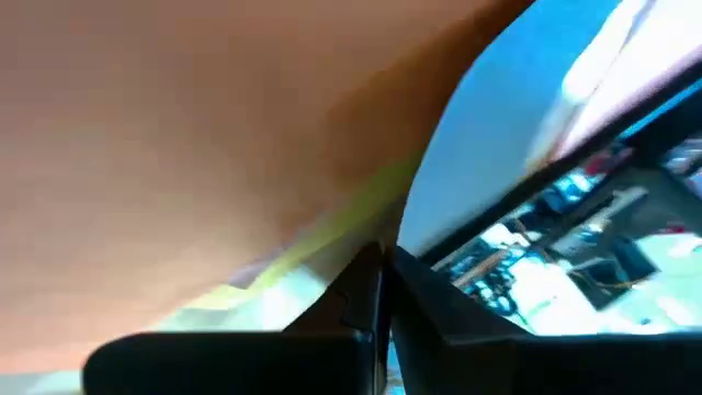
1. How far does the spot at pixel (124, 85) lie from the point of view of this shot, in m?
0.071
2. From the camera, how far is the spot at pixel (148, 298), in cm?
13.8
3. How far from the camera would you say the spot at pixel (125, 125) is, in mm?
77
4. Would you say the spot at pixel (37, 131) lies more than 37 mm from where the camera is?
yes
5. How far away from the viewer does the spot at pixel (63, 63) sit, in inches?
2.4
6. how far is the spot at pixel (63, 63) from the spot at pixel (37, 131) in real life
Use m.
0.016
